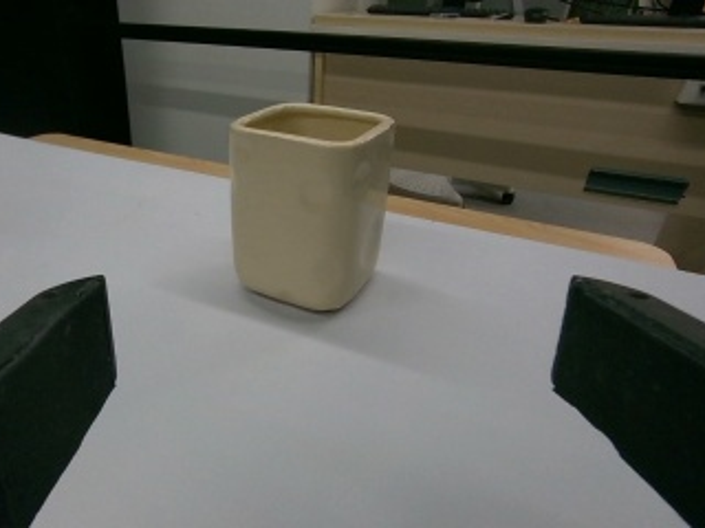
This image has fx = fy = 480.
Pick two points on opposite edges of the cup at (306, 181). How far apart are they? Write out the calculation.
Actual span: about 13.1 cm
Opposite edges: (293, 304), (315, 103)
Span in the image = sqrt((315 - 293)^2 + (304 - 103)^2) = 202 px
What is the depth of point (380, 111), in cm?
144.4
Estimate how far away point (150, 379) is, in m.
0.243
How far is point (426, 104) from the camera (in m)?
1.371
